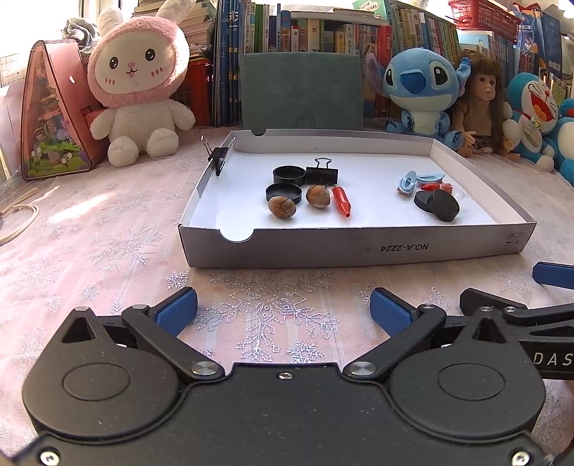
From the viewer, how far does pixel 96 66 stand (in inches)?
10.38

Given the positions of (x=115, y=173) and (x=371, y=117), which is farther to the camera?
(x=371, y=117)

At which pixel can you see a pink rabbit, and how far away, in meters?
(138, 82), 0.299 meters

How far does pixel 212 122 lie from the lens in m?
0.485

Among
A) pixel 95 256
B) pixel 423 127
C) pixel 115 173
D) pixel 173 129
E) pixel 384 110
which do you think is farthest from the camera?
pixel 384 110

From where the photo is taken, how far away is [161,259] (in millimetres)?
180

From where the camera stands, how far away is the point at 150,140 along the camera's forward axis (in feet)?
1.124

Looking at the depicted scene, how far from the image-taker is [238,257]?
0.551ft

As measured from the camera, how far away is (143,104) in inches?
13.10

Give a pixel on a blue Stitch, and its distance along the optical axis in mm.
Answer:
[418, 93], 377 mm

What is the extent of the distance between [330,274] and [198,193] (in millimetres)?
116

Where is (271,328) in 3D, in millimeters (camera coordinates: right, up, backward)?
(-8, -56, -139)

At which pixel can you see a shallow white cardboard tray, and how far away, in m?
[358, 247], 0.166 m

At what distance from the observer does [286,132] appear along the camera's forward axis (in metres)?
0.343

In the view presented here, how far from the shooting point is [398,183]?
283mm

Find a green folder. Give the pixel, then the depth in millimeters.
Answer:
[301, 91], 417 millimeters

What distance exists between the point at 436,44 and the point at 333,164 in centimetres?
50.4

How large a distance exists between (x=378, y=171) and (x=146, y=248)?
10.38 inches

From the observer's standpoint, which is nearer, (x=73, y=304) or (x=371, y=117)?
(x=73, y=304)

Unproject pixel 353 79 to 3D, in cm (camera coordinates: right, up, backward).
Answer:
(12.1, 26.1, -41.5)

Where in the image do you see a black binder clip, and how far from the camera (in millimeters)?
(321, 175), 268 millimeters

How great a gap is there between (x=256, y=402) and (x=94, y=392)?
3.9 centimetres
